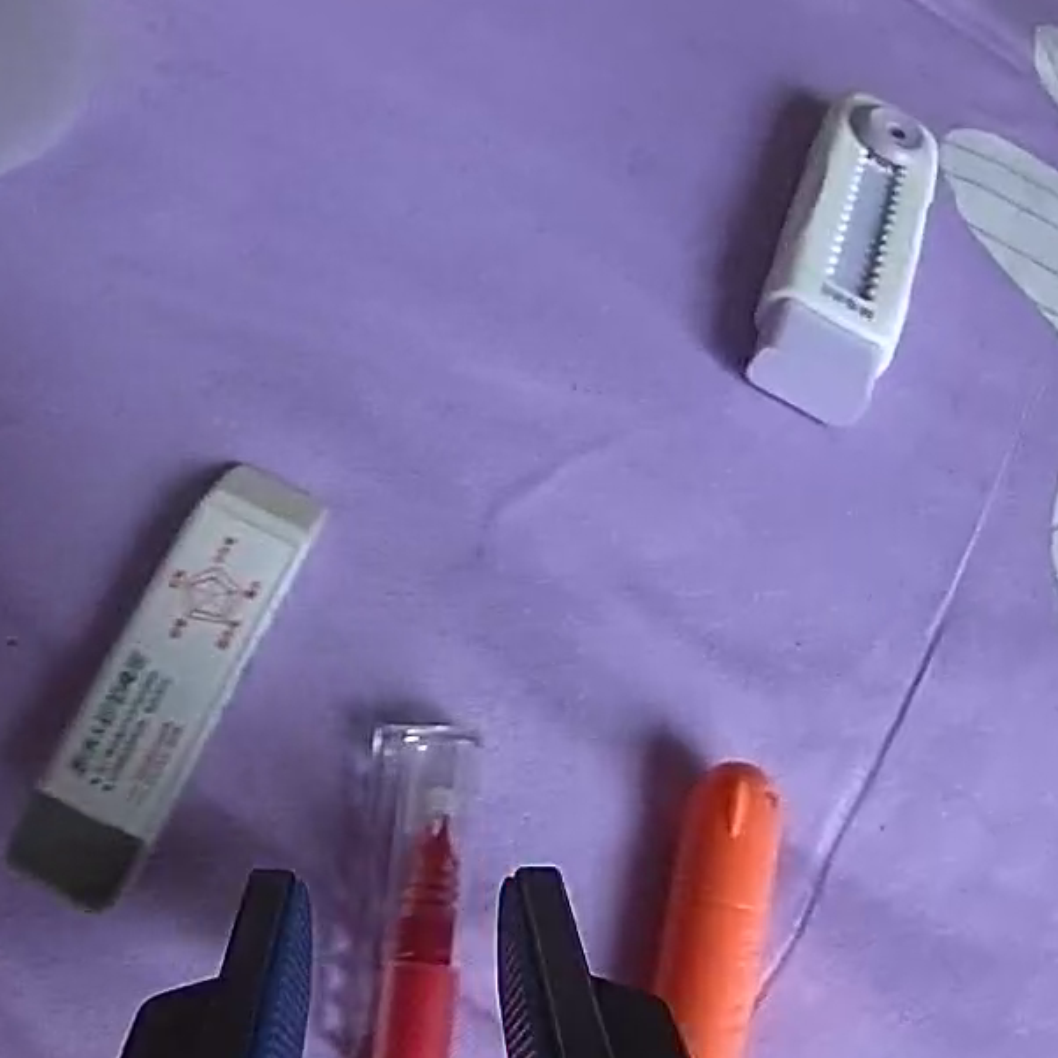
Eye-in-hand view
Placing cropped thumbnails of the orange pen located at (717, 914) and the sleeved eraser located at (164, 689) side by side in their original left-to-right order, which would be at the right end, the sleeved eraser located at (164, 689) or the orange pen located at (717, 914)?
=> the orange pen
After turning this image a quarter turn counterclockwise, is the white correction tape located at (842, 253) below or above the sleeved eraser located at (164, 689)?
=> above
